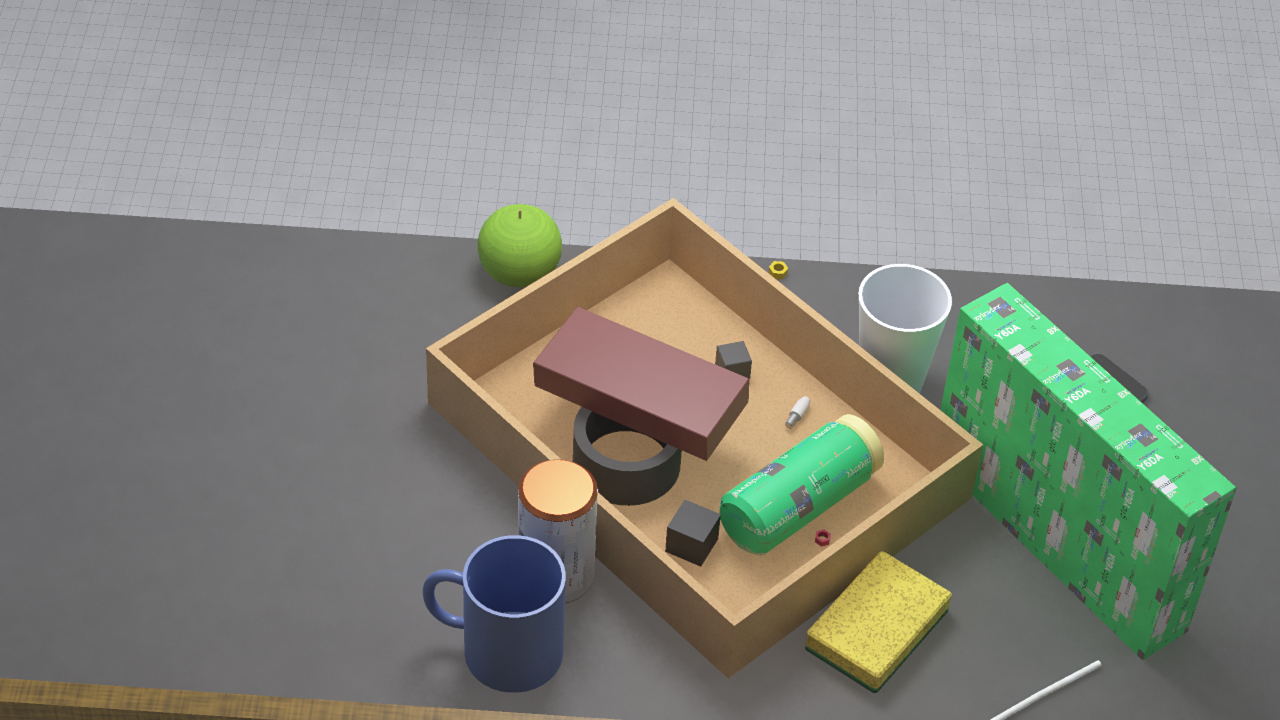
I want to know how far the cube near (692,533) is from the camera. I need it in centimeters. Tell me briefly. In this image, the depth of the cube near (692,533) is roughly 217 cm.
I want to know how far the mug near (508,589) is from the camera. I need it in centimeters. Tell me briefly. In this image, the depth of the mug near (508,589) is roughly 212 cm.
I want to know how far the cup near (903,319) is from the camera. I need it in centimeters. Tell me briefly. In this image, the depth of the cup near (903,319) is roughly 233 cm.
